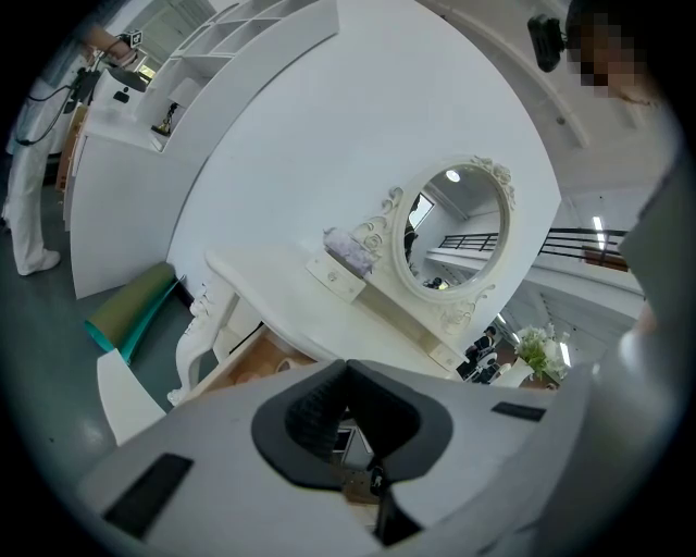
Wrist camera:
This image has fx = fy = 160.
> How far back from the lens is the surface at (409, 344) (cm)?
The camera is 53.9 centimeters from the surface at (409, 344).
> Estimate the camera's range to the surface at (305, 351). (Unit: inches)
Roughly 9.0 inches from the viewpoint.
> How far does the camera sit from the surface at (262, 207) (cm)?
Approximately 61.0 centimeters.
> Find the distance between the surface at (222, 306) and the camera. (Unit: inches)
It's roughly 10.4 inches from the lens.
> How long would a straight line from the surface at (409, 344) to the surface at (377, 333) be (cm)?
Approximately 19.7 centimeters.
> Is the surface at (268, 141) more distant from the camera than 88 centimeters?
no
